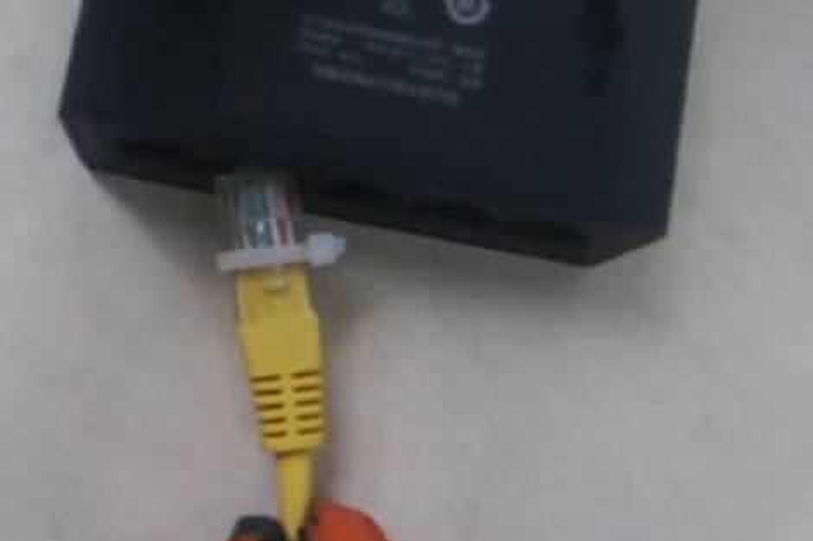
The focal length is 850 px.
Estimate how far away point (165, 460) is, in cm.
13.0
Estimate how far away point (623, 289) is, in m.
0.140
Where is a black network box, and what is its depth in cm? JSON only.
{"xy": [488, 109], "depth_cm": 11.4}
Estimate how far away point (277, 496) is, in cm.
13.1
